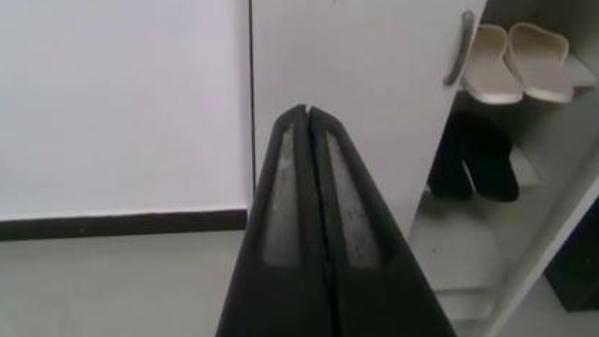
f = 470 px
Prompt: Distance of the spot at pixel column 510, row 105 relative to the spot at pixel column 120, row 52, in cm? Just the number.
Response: 63.6

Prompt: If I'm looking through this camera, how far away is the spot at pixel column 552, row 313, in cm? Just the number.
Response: 95.5

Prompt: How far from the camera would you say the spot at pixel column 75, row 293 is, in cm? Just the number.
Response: 90.7

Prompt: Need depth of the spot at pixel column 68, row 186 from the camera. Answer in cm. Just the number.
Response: 88.7

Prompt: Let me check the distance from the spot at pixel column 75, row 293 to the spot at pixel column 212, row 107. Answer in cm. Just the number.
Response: 46.5

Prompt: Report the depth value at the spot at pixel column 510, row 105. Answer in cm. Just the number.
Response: 80.2

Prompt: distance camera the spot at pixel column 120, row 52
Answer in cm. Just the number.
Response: 69.9

